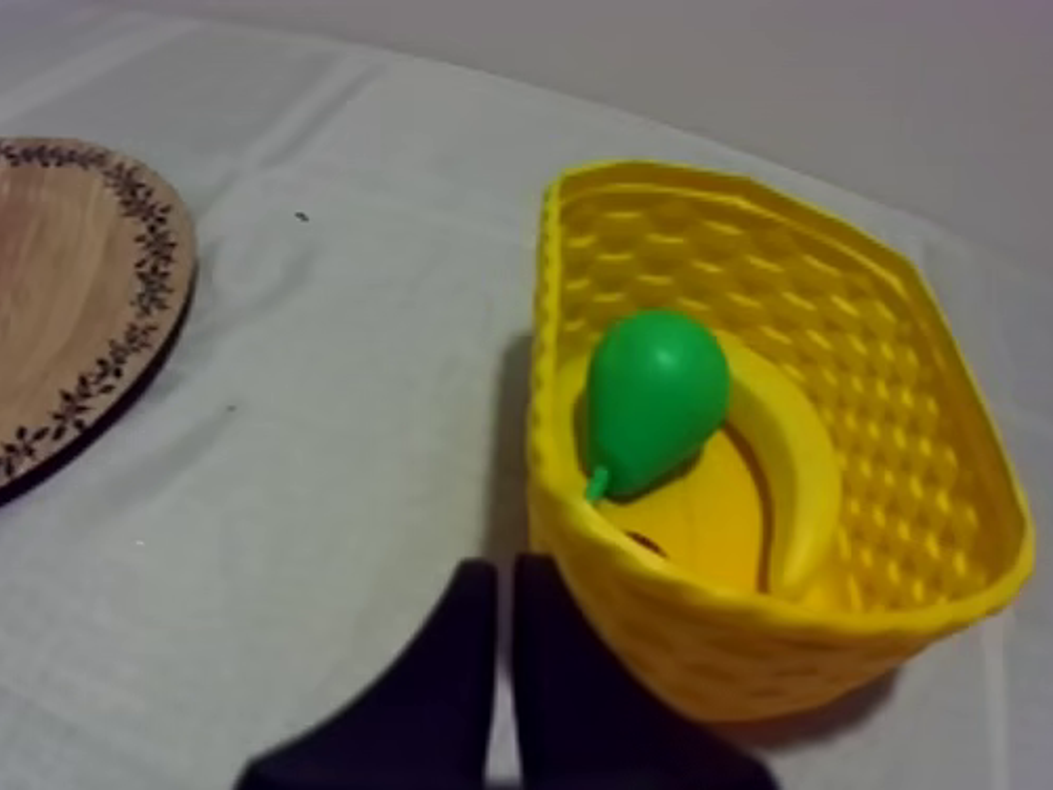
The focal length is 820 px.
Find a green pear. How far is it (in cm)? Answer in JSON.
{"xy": [654, 396], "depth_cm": 32.1}
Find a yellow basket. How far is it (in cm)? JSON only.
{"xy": [736, 633], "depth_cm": 20.0}
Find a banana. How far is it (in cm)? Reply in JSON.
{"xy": [799, 473], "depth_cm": 33.9}
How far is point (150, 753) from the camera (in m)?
0.226
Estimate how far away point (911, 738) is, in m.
0.288
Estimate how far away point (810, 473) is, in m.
0.340
